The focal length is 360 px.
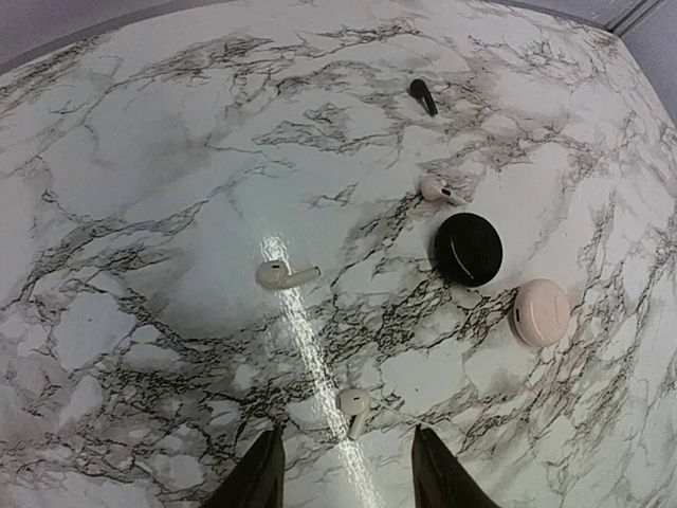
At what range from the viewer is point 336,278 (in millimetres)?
211

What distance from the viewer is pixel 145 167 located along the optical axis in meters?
0.20

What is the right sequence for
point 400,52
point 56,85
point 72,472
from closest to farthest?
point 72,472 < point 56,85 < point 400,52

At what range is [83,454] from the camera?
14.9cm

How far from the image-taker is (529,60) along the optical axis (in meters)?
0.32

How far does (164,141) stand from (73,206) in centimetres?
7.5

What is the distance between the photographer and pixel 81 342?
0.545ft

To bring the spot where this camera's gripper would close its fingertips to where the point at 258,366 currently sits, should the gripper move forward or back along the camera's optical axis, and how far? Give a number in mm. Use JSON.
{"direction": "forward", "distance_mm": 96}

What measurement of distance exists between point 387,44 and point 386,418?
0.955 feet

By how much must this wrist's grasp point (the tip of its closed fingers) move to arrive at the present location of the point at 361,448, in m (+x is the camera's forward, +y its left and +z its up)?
(0.097, -0.008, -0.056)

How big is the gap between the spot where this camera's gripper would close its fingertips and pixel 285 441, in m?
0.11

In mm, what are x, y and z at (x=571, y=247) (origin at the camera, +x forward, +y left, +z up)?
(266, -195, 12)

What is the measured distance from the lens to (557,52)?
34.9cm

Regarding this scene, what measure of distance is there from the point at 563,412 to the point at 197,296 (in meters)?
0.28

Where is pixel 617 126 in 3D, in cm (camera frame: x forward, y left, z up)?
(34.3, -34.8, 17.2)

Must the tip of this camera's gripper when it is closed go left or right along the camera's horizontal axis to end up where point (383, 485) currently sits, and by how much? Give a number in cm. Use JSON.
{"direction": "right", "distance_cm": 2.2}

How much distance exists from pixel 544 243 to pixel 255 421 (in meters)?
0.25

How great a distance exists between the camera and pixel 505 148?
27.2 centimetres

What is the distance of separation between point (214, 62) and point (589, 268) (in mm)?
354

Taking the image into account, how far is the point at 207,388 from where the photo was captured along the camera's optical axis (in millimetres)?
179

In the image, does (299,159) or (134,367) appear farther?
(299,159)

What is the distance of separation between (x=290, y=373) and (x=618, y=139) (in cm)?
44.9

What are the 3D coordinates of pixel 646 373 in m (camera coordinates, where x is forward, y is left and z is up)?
(0.262, -0.307, -0.114)

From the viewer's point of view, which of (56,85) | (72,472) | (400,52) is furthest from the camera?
(400,52)

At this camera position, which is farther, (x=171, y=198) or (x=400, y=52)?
(x=400, y=52)

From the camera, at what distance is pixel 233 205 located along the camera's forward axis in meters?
0.21

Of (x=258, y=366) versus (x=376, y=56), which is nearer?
(x=258, y=366)
